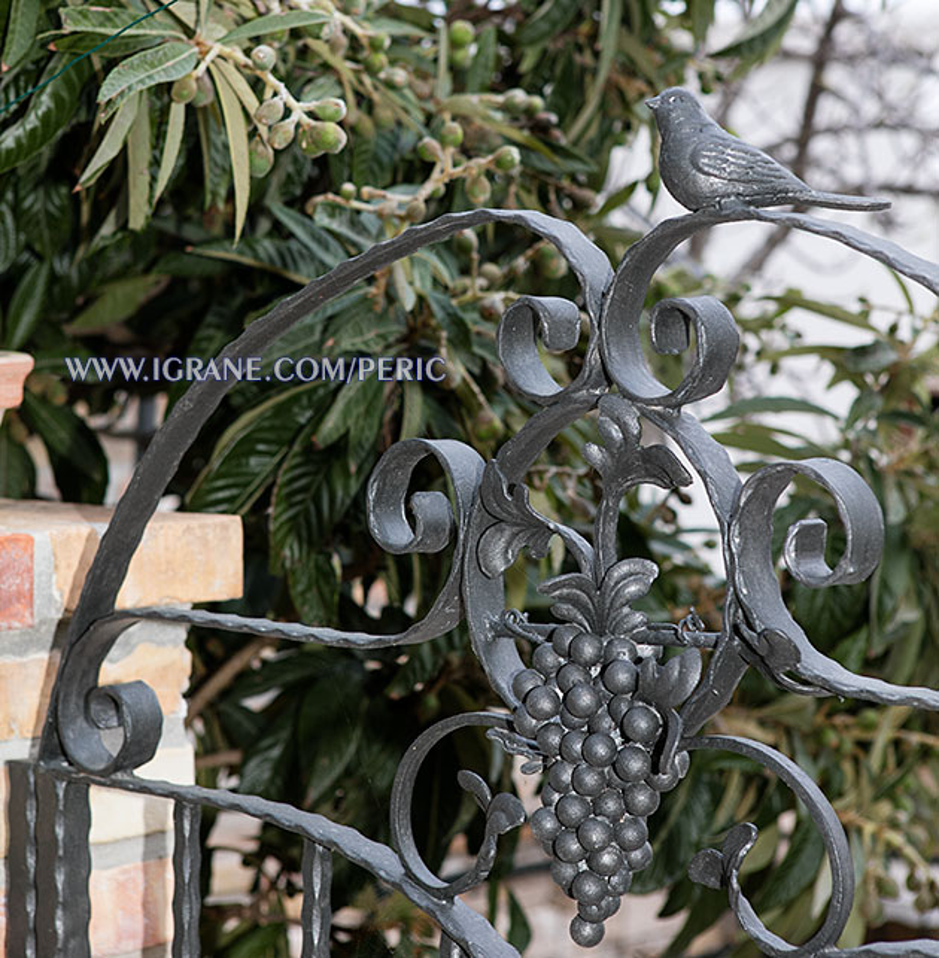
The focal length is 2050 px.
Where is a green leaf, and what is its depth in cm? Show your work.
Location: (234, 145)
Edge pixels: (213, 64), (237, 240)
Size in the image = √((237 − 213)² + (240 − 64)²) = 178 px
Real size ≈ 12.7 cm
Depth = focal length × real size ÷ size in the image = 2050 × 12.7 ÷ 178 = 146.3 cm
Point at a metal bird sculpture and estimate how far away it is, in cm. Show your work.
Location: (729, 164)
Edge pixels: (646, 102), (881, 209)
Size in the image = √((881 − 646)² + (209 − 102)²) = 258 px
Real size ≈ 12.2 cm
Depth = focal length × real size ÷ size in the image = 2050 × 12.2 ÷ 258 = 96.9 cm
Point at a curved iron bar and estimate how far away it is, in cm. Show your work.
Location: (471, 782)
Edge pixels: (443, 897), (458, 715)
Size in the image = √((458 − 443)² + (897 − 715)²) = 183 px
Real size ≈ 9.4 cm
Depth = focal length × real size ÷ size in the image = 2050 × 9.4 ÷ 183 = 105.3 cm
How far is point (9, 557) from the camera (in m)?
1.259
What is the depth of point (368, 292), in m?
1.646
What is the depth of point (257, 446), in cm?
173.2
